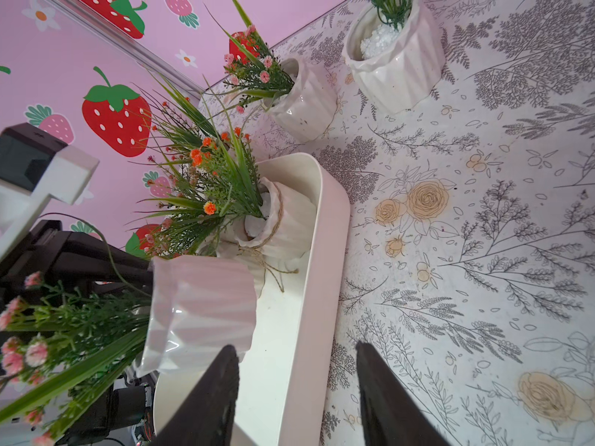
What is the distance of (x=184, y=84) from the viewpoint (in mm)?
812

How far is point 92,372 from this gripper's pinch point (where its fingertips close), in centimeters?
14.9

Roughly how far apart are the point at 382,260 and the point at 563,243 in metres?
0.138

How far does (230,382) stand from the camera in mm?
87

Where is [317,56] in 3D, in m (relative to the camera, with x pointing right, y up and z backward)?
(0.036, 0.281, -0.449)

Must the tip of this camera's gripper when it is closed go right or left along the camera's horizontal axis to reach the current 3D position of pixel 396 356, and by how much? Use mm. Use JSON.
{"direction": "right", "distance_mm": 94}

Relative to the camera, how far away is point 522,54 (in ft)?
0.764

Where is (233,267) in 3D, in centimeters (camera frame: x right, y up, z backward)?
(-5.6, -3.6, -22.0)

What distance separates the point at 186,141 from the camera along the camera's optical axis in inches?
15.27

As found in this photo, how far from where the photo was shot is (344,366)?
0.272 metres

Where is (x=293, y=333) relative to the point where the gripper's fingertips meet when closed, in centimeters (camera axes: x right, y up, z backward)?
(-0.5, -8.4, -23.0)

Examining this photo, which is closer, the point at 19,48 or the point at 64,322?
the point at 64,322

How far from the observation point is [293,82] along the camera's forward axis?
1.171 feet

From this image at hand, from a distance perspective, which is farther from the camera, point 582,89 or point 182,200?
point 182,200

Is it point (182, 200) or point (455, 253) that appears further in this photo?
point (182, 200)

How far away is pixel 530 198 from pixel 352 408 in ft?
0.789

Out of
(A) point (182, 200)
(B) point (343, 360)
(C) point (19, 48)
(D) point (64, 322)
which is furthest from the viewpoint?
(C) point (19, 48)

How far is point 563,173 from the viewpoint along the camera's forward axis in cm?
19.5

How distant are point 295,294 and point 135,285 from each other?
0.196 metres

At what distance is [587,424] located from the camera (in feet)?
0.528

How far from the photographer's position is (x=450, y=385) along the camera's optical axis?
20.9 cm

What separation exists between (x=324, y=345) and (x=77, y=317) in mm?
207

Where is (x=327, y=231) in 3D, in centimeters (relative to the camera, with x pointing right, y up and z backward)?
(3.0, -0.8, -25.9)

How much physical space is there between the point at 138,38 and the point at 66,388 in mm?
851

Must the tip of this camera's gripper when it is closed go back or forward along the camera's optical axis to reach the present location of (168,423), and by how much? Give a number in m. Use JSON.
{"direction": "back", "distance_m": 0.033}

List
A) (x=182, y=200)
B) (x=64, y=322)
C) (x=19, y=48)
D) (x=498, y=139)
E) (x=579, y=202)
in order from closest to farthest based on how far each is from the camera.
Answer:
1. (x=64, y=322)
2. (x=579, y=202)
3. (x=498, y=139)
4. (x=182, y=200)
5. (x=19, y=48)

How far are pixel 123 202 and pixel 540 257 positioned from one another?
2.909 ft
